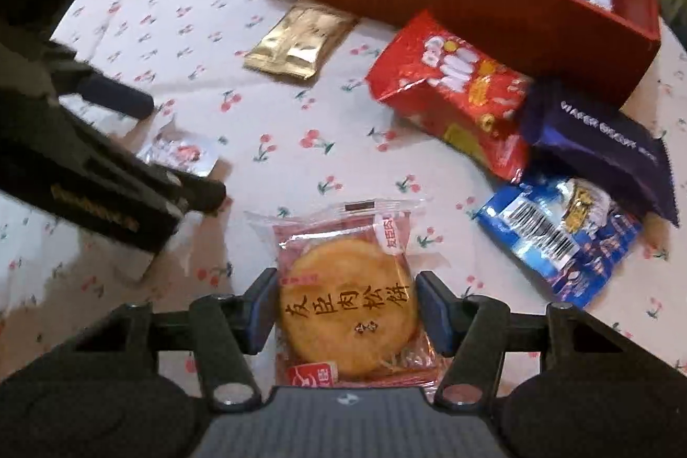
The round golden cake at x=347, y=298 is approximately 5 centimetres in width.
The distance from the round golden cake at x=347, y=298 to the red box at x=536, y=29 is 18 centimetres.
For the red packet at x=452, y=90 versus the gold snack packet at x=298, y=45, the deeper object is the gold snack packet.
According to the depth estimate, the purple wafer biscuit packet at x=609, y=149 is 17 centimetres from the camera.
